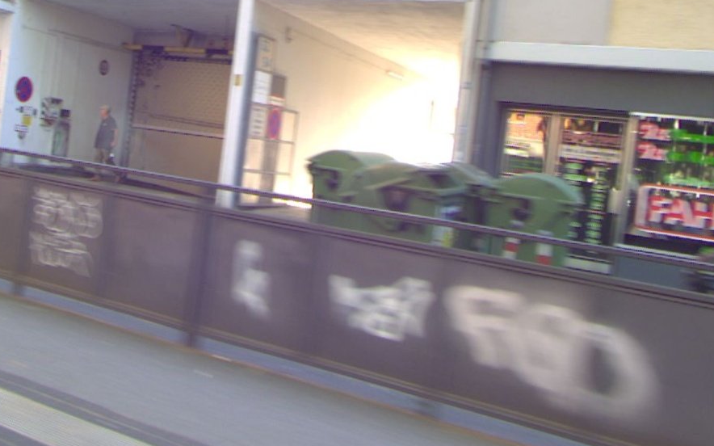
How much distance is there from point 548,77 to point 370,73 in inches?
330

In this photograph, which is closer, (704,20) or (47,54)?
(704,20)

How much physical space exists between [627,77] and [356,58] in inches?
331

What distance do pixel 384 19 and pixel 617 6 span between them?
4.54m

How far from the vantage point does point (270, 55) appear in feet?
49.9

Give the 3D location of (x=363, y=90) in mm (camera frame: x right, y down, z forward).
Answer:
(132, -3214, 20314)

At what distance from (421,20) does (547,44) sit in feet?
10.4

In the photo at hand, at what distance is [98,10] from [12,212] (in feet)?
46.8

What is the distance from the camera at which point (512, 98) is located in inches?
512

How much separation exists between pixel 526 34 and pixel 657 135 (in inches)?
91.4

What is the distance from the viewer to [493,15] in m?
12.8

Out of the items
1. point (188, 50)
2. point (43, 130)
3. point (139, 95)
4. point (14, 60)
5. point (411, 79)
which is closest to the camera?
point (14, 60)

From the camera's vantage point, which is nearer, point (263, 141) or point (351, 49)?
point (263, 141)

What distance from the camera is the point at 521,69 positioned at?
12.9m

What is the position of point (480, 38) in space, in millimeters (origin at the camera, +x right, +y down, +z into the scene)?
(1902, -2796, 12871)

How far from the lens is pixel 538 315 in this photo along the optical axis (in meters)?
4.05

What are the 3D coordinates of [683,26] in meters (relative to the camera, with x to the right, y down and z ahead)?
(4.54, -2.72, 12.09)

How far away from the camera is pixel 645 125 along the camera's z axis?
12.4 m

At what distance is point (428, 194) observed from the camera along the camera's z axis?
9.03 meters

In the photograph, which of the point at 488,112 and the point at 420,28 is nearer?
the point at 488,112

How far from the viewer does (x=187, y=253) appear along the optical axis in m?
4.71

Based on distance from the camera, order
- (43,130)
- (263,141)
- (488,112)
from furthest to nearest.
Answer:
(43,130)
(263,141)
(488,112)

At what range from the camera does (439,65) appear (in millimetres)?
21687
